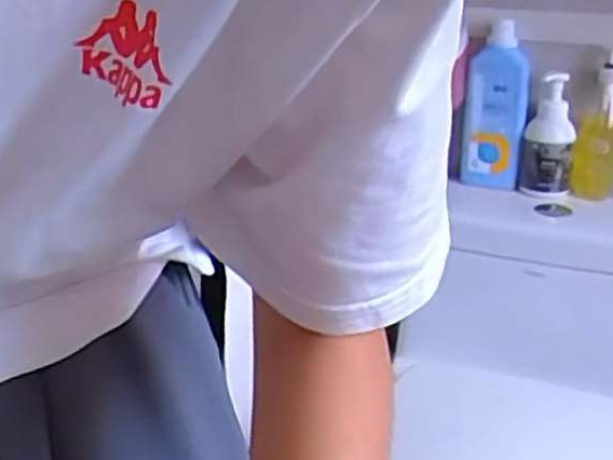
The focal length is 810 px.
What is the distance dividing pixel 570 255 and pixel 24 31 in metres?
1.12

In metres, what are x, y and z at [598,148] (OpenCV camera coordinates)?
(0.453, -0.127, 1.237)

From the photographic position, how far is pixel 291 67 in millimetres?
262

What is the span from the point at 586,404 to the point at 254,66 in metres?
1.03

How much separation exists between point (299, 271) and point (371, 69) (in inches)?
3.64

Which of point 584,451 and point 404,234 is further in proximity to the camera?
point 584,451

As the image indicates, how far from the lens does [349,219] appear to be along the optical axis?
11.70 inches

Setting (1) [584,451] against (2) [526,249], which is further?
(2) [526,249]

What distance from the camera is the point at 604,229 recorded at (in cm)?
125.2

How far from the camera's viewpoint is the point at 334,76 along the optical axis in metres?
0.27

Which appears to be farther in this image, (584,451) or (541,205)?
(541,205)

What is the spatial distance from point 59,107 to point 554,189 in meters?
1.09

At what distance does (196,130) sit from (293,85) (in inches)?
1.96

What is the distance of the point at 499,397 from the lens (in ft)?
4.20

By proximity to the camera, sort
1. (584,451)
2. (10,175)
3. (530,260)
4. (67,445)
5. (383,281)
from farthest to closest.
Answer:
(530,260), (584,451), (67,445), (383,281), (10,175)

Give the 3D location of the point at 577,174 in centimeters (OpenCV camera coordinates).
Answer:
(43.1, -8.8, 126.7)

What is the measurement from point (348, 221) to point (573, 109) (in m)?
1.04

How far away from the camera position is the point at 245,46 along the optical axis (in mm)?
270

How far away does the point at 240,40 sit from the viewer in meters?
0.27

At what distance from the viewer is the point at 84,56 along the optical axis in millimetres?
276

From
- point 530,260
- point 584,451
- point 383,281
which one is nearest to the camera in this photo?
point 383,281

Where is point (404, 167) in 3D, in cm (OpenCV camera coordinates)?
(3.5, -2.2, 29.0)

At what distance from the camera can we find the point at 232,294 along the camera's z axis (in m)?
0.54
